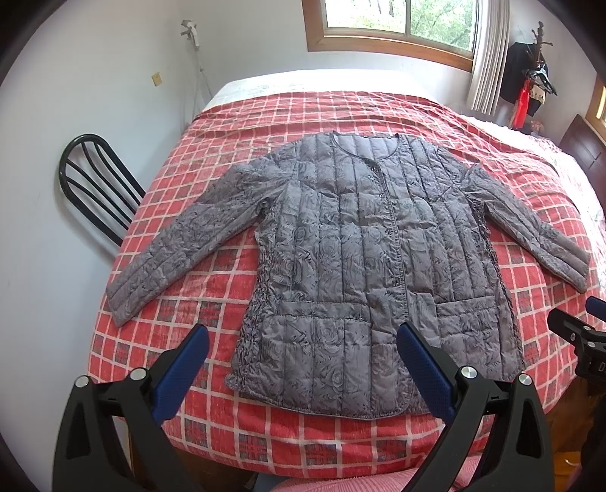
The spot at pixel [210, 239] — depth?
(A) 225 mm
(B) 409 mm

(B)

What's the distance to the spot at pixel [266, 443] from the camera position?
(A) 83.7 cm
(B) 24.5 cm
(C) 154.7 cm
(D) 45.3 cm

(B)

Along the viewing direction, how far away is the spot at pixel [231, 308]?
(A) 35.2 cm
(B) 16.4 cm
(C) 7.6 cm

(A)

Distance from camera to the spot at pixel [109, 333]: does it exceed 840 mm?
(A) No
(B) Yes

(A)

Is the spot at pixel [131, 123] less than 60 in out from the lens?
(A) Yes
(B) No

(A)

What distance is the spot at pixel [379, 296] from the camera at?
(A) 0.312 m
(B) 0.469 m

(A)

